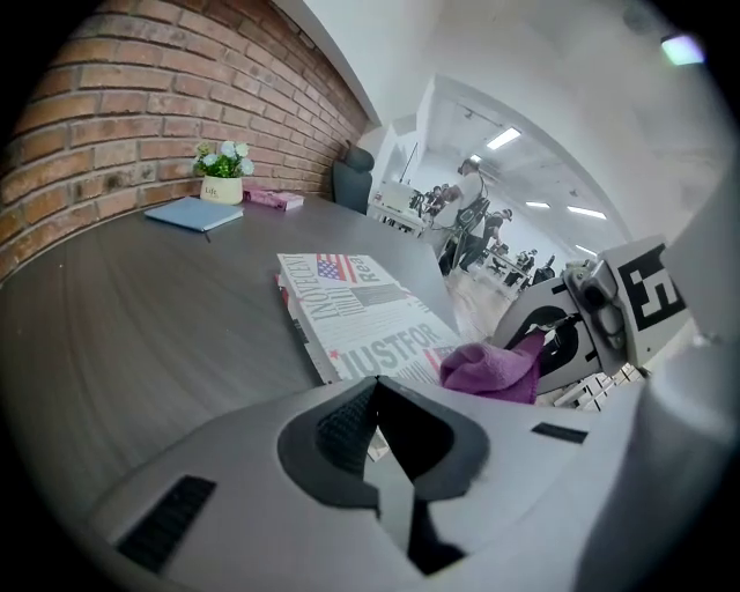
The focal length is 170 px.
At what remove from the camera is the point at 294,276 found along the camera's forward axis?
0.196 meters

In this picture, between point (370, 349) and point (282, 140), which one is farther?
point (282, 140)

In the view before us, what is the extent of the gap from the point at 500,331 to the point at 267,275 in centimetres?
29.4

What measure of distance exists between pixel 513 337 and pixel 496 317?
9.917 feet

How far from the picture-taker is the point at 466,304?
7.992 ft

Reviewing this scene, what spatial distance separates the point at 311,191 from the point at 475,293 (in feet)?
10.354

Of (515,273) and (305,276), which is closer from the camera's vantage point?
(305,276)

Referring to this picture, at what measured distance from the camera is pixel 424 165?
12.846ft

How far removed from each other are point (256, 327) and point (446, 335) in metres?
0.225

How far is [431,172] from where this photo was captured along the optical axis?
12.944 feet

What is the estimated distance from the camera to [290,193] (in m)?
0.588

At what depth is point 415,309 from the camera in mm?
240

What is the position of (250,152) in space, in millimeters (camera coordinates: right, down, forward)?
(-456, -522, 460)

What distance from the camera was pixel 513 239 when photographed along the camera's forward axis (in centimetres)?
386.1

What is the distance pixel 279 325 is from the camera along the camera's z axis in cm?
17.5

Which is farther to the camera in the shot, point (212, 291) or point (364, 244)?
point (364, 244)

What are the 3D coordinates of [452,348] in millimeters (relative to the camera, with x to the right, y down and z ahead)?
(96, 68, 196)
